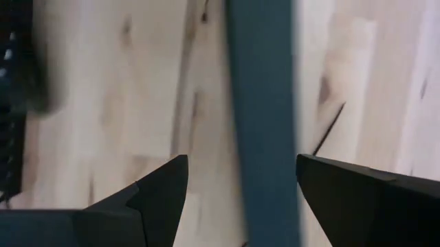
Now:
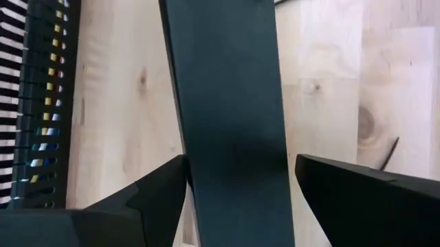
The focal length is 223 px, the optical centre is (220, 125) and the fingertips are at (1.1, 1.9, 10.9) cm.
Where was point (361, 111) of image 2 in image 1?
[323, 80]
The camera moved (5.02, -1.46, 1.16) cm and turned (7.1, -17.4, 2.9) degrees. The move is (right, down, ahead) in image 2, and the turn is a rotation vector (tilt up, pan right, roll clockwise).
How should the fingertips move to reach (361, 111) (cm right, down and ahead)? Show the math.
Same point in image 1: (323, 80)
Lens distortion: small
Corrected for the turn = (323, 80) rotated by (-7.1, 17.4, -2.9) degrees = (416, 94)
Disparity in x = 416 - 361 = 55 px
Pixels from centre = 416 - 220 = 196 px
Depth = (focal length * move right - pixels from centre * move ahead) / disparity = (223 * 5.02 - 196 * 1.16) / 55 = (1119.46 - 227.36) / 55 = 892.1 / 55 = 16.2 cm
Right of the camera = (x - centre x) * depth / focal length = (361 - 220) * 16.2 / 223 = 10.2 cm
Down from the camera = (y - centre y) * depth / focal length = (111 - 125) * 16.2 / 223 = -1.0 cm
From the fingertips = (right, down, depth) - fingertips = (10.2, -1.0, 16.2) - (1.1, 1.9, 10.9) = (9.1, -2.9, 5.3) cm
Between the fingers? no
